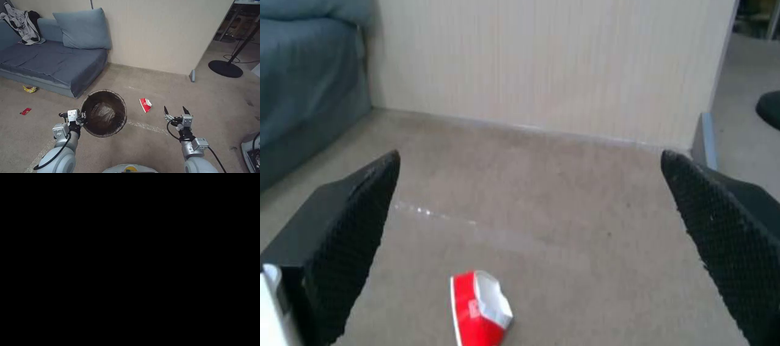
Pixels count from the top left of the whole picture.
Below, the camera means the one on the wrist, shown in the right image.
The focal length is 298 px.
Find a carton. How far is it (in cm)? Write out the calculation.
Pixel: (479, 309)
Opposite edges: (452, 314), (510, 307)
Apparent size = √((510 - 452)² + (314 - 307)²) = 58 px
Real size ≈ 10.8 cm
Depth = focal length × real size / apparent size = 298 × 10.8 / 58 = 55.5 cm
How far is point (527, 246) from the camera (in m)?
0.694
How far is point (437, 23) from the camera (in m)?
1.056
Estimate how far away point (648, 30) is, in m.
0.872
